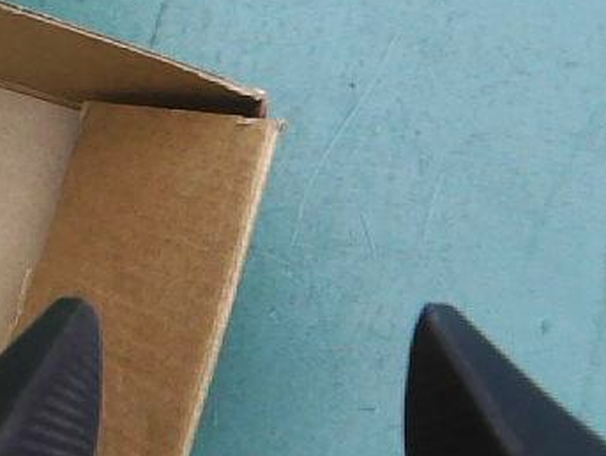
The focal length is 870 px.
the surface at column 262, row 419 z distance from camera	32.5 cm
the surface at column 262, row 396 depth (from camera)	32.6 cm
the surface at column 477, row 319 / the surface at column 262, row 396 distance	8.6 cm
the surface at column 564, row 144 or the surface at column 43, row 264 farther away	The surface at column 564, row 144
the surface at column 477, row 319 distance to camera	33.9 cm
